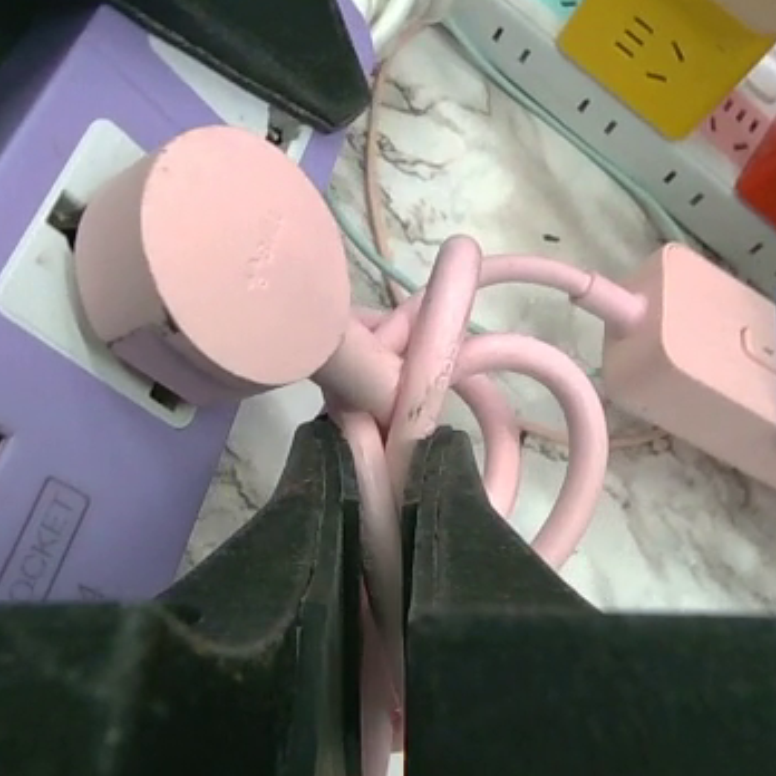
How much approach distance remains between the fingertips and the white power strip at (507, 21)? 21.9 centimeters
Sideways adjustment for the white power strip at (507, 21)? right by 3.6 centimeters
